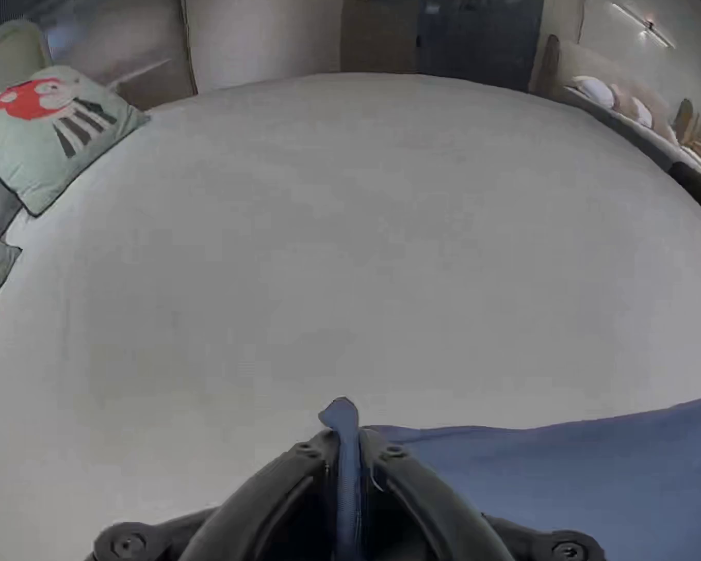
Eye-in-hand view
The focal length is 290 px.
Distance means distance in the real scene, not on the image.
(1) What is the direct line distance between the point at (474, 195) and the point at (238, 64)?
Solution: 92.0 inches.
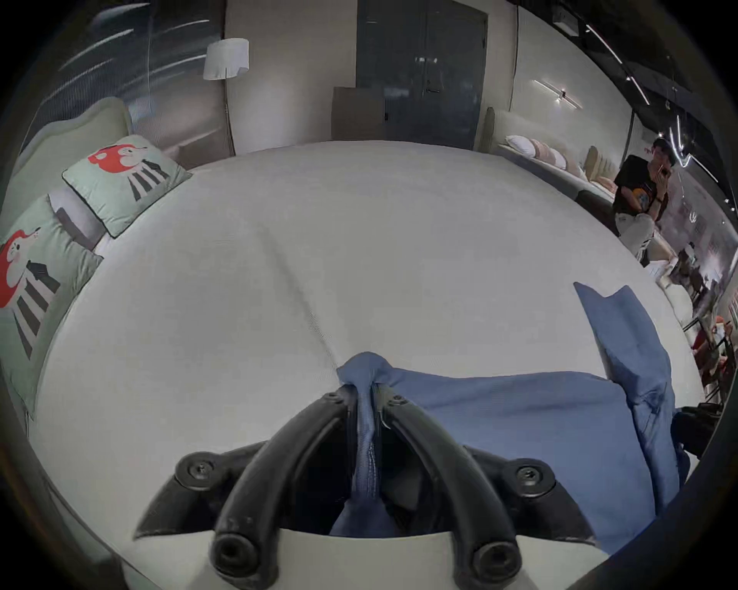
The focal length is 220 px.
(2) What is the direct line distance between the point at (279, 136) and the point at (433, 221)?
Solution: 92.1 inches.
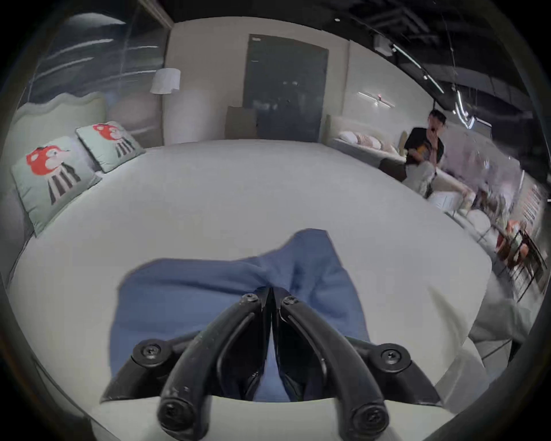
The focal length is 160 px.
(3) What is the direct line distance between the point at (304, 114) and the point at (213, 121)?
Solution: 62.2 inches.
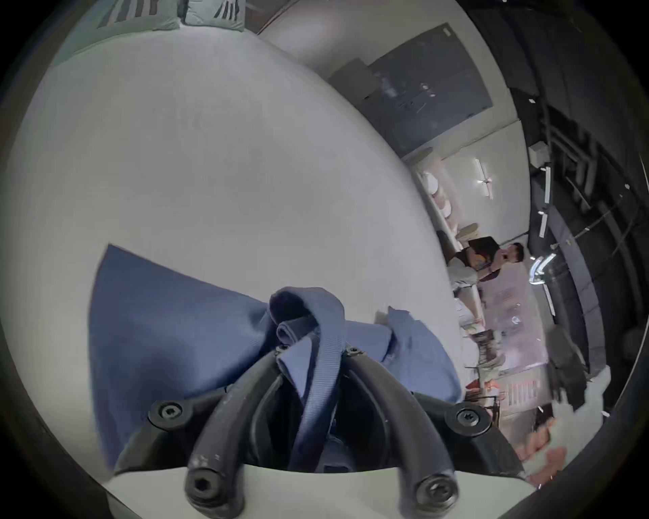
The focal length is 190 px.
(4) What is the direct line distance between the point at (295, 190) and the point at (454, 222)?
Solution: 148.4 inches.
